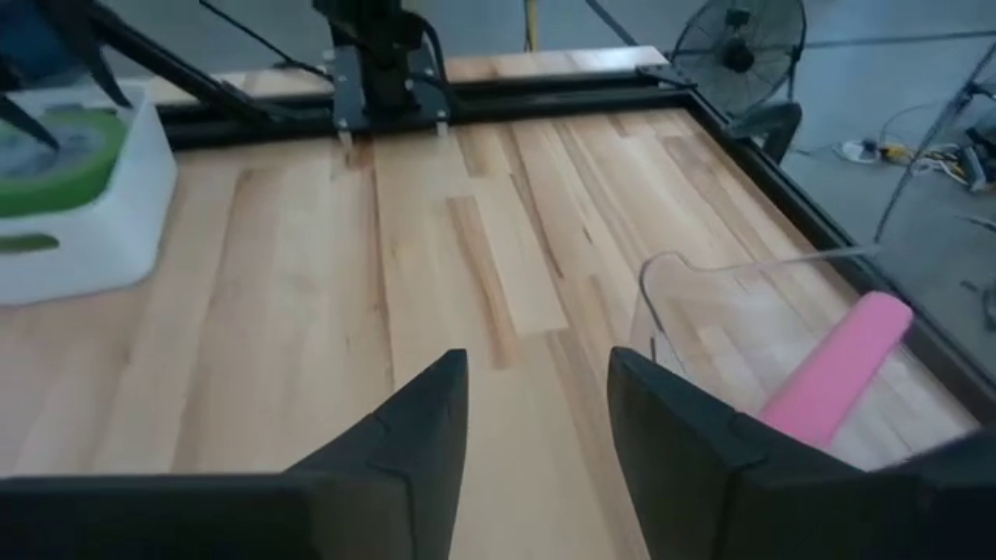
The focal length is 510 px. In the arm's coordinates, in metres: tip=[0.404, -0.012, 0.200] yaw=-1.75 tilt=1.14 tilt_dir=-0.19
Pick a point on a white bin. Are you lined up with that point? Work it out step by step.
White bin: at (94, 234)
Where the gripper would land, going straight down: below the picture
Gap right in the picture ~ -0.296 m
Gap up in the picture ~ 0.216 m
Picture right, in the arm's axes = (cos(yaw), sin(yaw)) = (cos(-1.75), sin(-1.75)) = (-0.178, -0.984)
Picture up, in the arm's axes = (-sin(yaw), cos(yaw)) = (0.984, -0.178)
Move = gap right * picture right + gap up * picture up = -0.296 * (-0.178, -0.984) + 0.216 * (0.984, -0.178) = (0.265, 0.253) m
Target = tip + move = (0.404, -0.012) + (0.265, 0.253) = (0.669, 0.241) m
Distance to move = sqrt(0.265**2 + 0.253**2) = 0.366 m
Lined up (within 0.02 m)? 0.366 >= 0.02, so no
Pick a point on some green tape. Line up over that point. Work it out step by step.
Green tape: at (69, 190)
Where the gripper would land, going straight down: below the picture
Gap right in the picture ~ -0.328 m
Gap up in the picture ~ 0.252 m
Picture right, in the arm's axes = (cos(yaw), sin(yaw)) = (cos(-1.75), sin(-1.75)) = (-0.178, -0.984)
Picture up, in the arm's axes = (-sin(yaw), cos(yaw)) = (0.984, -0.178)
Move = gap right * picture right + gap up * picture up = -0.328 * (-0.178, -0.984) + 0.252 * (0.984, -0.178) = (0.306, 0.278) m
Target = tip + move = (0.404, -0.012) + (0.306, 0.278) = (0.710, 0.266) m
Distance to move = sqrt(0.306**2 + 0.278**2) = 0.413 m
Already lined up (within 0.02 m)? 0.413 >= 0.02, so no
